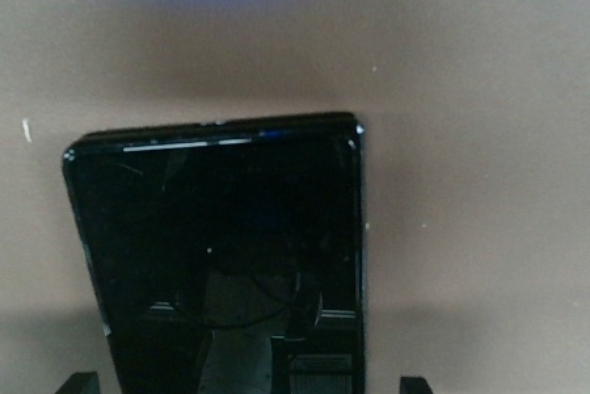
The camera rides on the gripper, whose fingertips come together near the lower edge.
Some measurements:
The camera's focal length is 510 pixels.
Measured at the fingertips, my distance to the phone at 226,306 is 4.5 cm.
